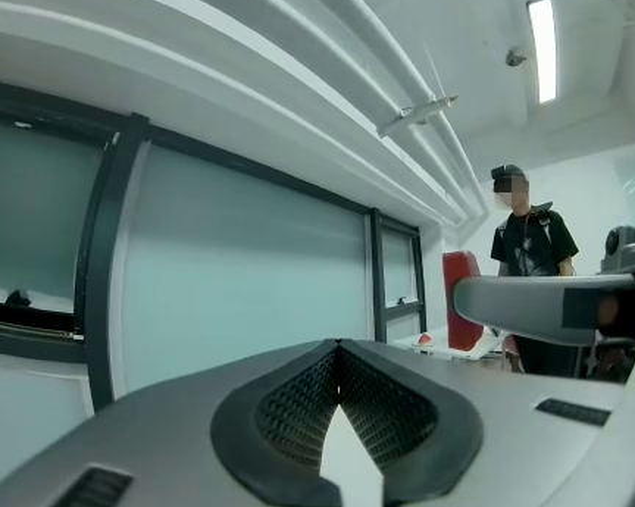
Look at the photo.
Is distance camera to the spot at pixel (466,232) smaller than 1.9 m? Reply YES or NO. NO
Give me the range from the camera to the spot at pixel (378,31). Measure in m. A rough figure will do. about 0.5 m
So how far away from us is the spot at pixel (403,162) in this picture? Measure in m. A rough figure will do. about 1.3 m
Determine whether the spot at pixel (399,247) or the spot at pixel (437,349) is closer to the camera. the spot at pixel (437,349)
